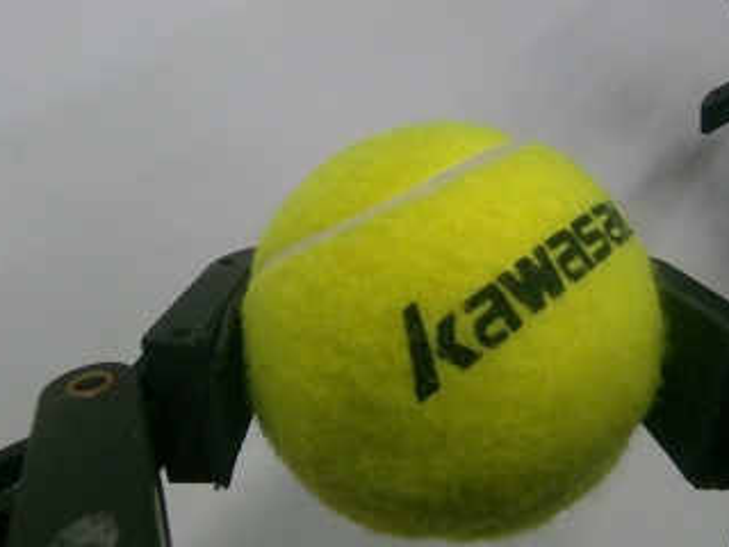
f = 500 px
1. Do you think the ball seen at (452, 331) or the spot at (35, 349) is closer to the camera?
Of the ball seen at (452, 331) and the spot at (35, 349), the one in front from the camera's view is the ball seen at (452, 331).
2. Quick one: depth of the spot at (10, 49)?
In camera coordinates, the spot at (10, 49) has a depth of 24.2 cm.
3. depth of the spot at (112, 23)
From the viewpoint of this photo, the spot at (112, 23) is 26.0 cm away.
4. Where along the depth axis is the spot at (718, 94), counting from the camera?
The image puts the spot at (718, 94) at a depth of 26.1 cm.
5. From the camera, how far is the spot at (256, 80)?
The spot at (256, 80) has a depth from the camera of 26.7 cm.
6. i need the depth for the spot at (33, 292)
Along the camera's viewing axis, the spot at (33, 292) is 20.7 cm out.
